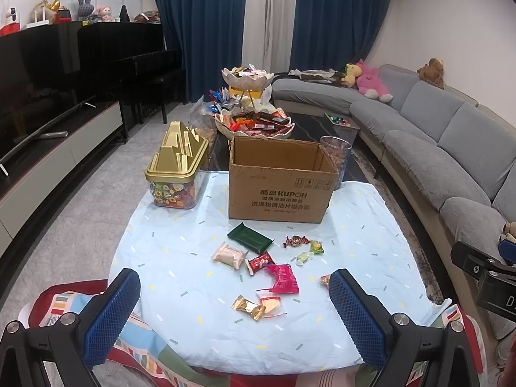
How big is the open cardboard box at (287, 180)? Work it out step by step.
Real size: about 23.3 cm
Edges: (228, 177), (336, 183)
Size in pixels = sqrt((336 - 228)^2 + (183 - 177)^2) = 108 px
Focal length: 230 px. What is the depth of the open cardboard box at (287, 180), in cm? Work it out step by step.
Distance from the camera = focal length * real size / size in pixels = 230 * 23.3 / 108 = 49.6 cm
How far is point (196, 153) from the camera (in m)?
0.582
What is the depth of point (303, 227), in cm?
54.2
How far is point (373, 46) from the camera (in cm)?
205.5
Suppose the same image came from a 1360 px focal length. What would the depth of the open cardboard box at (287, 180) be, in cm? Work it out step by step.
Distance from the camera = focal length * real size / size in pixels = 1360 * 23.3 / 108 = 293.4 cm
